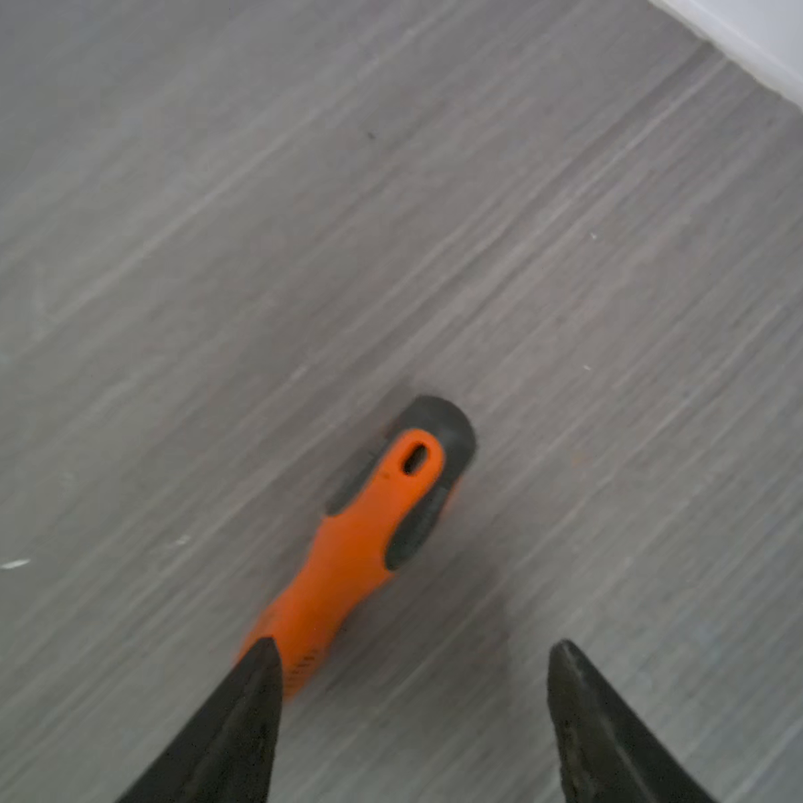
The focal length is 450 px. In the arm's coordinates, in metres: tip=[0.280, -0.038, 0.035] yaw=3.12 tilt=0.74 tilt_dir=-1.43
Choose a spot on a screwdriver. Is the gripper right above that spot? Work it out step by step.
Screwdriver: pixel (357, 549)
Going straight down, the gripper lands at: (431, 632)
Error right in the image ≈ -0.015 m
Error up in the image ≈ 0.020 m
Image right, in the arm's axes = (cos(yaw), sin(yaw)) = (cos(3.12), sin(3.12)) = (-1.000, 0.022)
Image up, in the arm's axes = (-sin(yaw), cos(yaw)) = (-0.022, -1.000)
Move = error right * image right + error up * image up = -0.015 * (-1.000, 0.022) + 0.020 * (-0.022, -1.000) = (0.015, -0.020) m
New position = tip + move = (0.280, -0.038) + (0.015, -0.020) = (0.295, -0.058) m
Distance to move = sqrt(0.015^2 + (-0.020)^2) = 0.025 m
Lined up (within 0.02 m)? 0.025 >= 0.02, so no
